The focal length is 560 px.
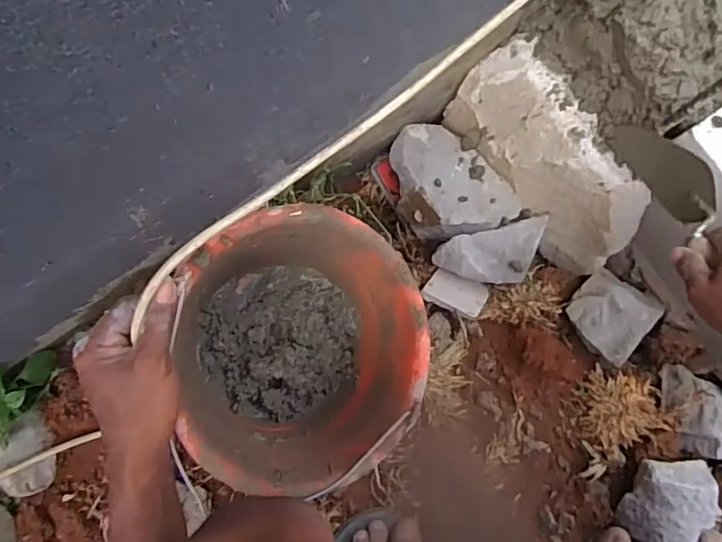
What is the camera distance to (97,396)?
0.40m

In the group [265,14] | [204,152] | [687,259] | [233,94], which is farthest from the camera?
[687,259]

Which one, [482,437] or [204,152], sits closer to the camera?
[204,152]

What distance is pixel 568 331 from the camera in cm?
75.7

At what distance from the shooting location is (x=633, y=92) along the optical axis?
24.58 inches

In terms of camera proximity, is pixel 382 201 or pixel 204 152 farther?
pixel 382 201

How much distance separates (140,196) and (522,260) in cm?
47.1

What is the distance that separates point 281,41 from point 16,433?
50.9cm

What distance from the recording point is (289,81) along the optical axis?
0.42m

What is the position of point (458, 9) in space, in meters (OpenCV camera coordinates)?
(0.088, -0.239, 0.522)

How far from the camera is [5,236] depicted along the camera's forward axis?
0.36 m

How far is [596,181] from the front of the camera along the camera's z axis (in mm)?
663

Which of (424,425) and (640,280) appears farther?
(640,280)

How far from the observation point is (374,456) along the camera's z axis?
492 millimetres

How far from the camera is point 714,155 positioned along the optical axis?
595mm

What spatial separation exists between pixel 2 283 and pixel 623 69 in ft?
2.07

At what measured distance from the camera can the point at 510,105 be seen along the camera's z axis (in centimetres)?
70.3

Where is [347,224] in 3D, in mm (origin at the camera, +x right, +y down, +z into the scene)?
(-12, -41, 497)

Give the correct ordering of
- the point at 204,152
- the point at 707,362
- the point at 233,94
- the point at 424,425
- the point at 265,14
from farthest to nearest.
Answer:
the point at 707,362 > the point at 424,425 > the point at 204,152 > the point at 233,94 > the point at 265,14

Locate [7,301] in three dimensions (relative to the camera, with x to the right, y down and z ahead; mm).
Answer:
(-294, 26, 451)

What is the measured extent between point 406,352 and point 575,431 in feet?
1.06

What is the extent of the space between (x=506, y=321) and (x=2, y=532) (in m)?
0.64

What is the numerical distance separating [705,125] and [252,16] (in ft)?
1.65
